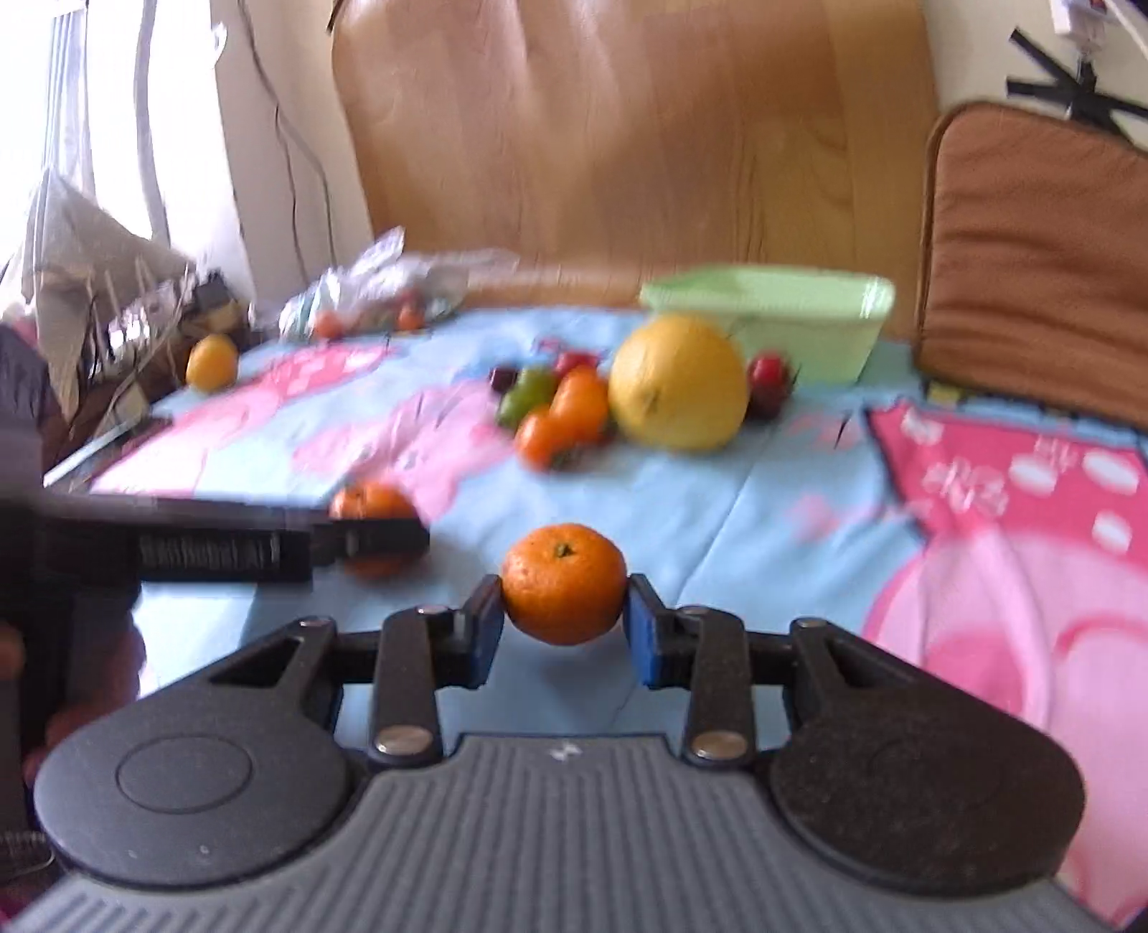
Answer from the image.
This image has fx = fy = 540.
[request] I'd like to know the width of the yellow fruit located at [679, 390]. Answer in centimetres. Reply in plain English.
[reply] Close to 6.5 centimetres.
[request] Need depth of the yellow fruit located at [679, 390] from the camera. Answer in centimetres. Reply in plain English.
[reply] That's 22.5 centimetres.
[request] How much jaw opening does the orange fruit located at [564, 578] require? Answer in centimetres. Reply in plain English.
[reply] 3.2 centimetres
